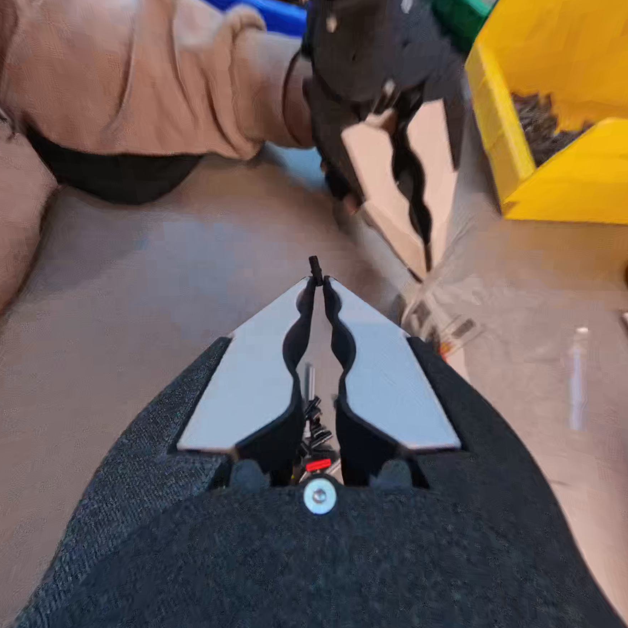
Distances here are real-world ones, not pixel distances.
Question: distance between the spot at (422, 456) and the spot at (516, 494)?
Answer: 18 mm

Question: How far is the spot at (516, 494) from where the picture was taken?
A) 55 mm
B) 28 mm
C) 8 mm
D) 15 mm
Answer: A

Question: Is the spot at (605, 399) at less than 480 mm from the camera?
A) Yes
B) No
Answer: A

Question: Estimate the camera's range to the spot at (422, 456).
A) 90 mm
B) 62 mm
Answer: B

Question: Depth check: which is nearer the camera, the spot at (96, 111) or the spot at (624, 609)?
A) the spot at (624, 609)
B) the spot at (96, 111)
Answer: A

